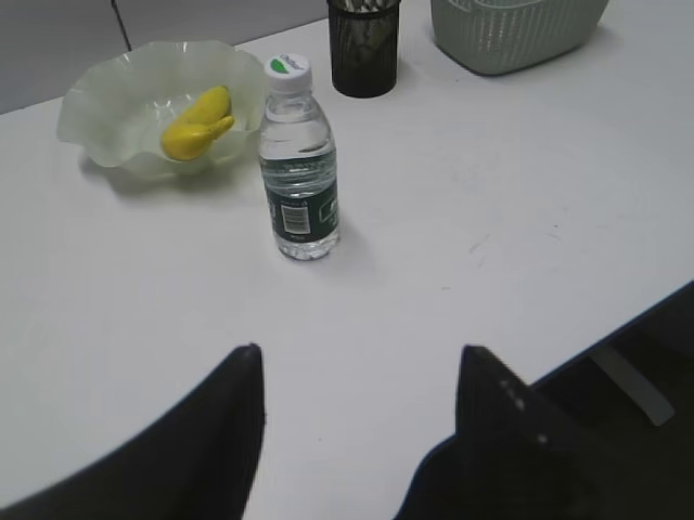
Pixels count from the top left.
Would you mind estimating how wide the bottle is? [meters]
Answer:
Around 0.057 metres
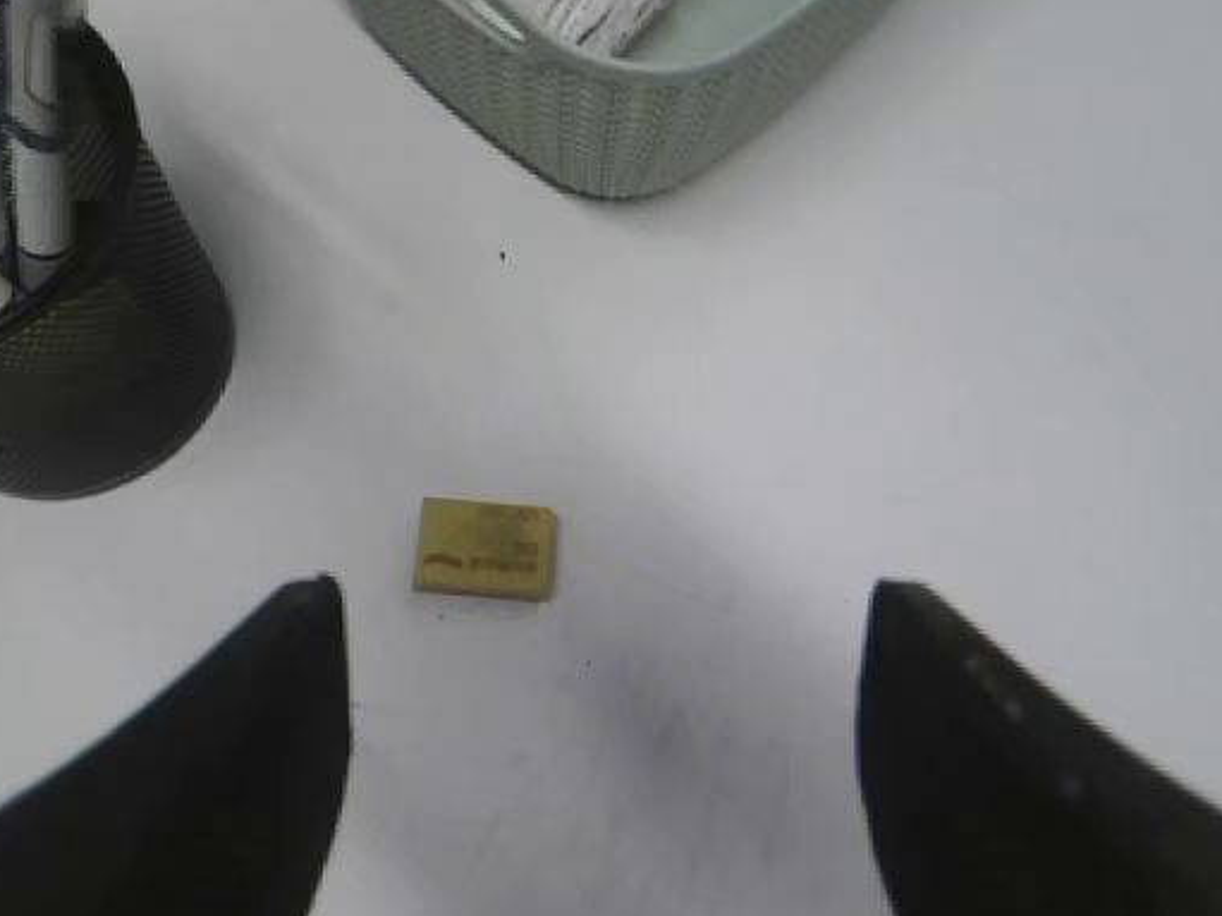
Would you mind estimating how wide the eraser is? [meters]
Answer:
Around 0.022 metres
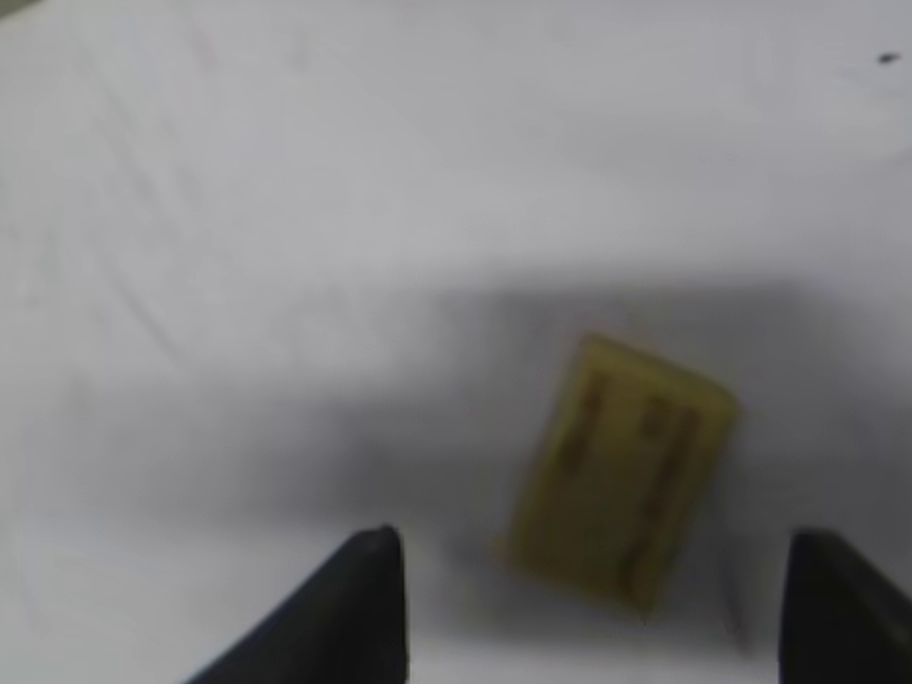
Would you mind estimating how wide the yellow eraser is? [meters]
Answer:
Around 0.024 metres
